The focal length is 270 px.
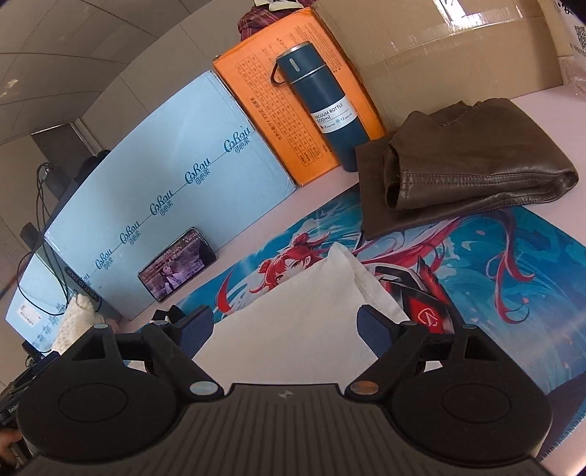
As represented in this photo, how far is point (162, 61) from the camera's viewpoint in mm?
3085

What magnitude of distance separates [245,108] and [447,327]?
0.440 meters

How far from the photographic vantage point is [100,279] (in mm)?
480

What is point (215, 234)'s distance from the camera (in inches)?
19.92

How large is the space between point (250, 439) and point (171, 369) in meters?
0.031

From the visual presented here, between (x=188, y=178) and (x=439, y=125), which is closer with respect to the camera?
(x=439, y=125)

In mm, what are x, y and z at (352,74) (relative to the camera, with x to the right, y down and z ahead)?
(117, -294, 397)

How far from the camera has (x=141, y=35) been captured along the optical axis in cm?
248.4

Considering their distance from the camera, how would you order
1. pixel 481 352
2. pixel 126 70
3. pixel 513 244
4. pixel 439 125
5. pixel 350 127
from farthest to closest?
pixel 126 70
pixel 350 127
pixel 439 125
pixel 513 244
pixel 481 352

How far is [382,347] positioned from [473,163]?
198mm

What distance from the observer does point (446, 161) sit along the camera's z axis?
0.204 m

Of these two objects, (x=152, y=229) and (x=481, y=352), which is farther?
(x=152, y=229)

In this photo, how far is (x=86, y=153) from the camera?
316.7cm

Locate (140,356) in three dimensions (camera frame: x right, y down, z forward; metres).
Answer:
(-0.050, 0.039, 0.080)

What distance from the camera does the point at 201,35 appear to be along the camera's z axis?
2.987 metres

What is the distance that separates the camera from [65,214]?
407 mm

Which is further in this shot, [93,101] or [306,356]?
[93,101]

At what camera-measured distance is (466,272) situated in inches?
7.25

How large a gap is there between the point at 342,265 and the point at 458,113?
0.944ft

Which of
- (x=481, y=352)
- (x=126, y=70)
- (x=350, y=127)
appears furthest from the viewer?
(x=126, y=70)

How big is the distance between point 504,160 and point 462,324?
0.150 meters

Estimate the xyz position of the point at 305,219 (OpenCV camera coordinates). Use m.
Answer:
(0.031, -0.036, 0.405)

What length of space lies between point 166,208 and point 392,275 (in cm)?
39.8
